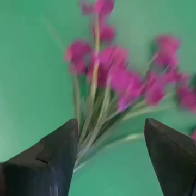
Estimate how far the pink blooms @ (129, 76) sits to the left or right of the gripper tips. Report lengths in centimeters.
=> 2.6 cm right
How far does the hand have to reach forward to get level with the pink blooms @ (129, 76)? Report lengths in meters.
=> 0.092 m
